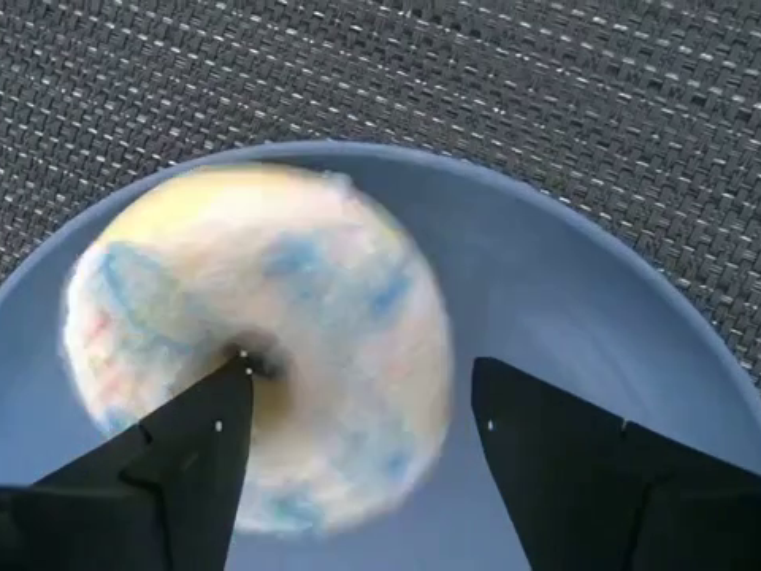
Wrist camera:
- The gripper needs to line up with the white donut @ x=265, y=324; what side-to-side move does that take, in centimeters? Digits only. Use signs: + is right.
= -2.0
